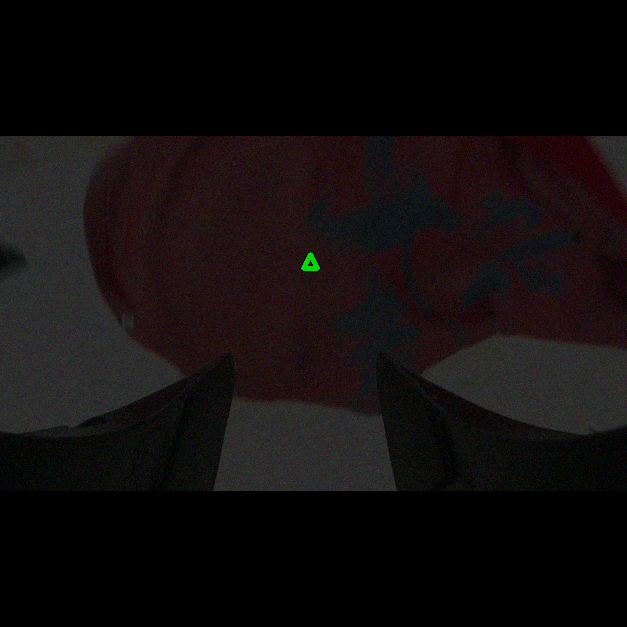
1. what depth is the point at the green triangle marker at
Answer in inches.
10.9 inches
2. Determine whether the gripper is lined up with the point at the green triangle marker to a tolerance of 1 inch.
no
